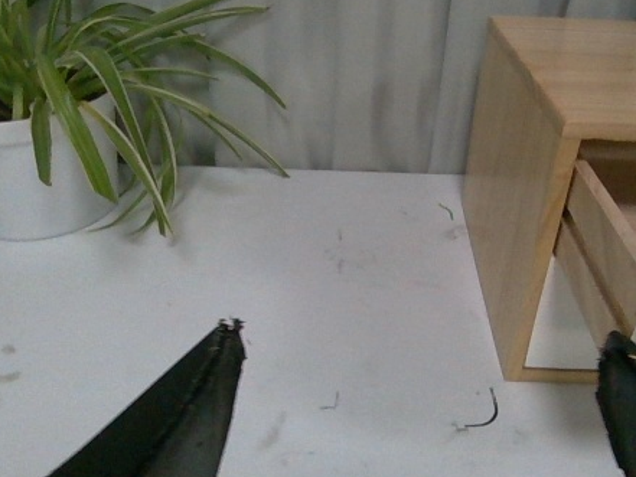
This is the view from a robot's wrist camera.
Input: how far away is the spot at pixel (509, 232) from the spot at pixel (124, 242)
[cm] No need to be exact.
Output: About 36cm
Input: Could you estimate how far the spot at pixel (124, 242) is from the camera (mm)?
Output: About 571mm
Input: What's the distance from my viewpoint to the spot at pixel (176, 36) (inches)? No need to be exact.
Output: About 23in
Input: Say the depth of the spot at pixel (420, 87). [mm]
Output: About 625mm
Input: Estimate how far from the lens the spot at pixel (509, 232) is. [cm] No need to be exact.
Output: About 42cm
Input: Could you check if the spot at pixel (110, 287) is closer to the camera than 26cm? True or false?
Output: False
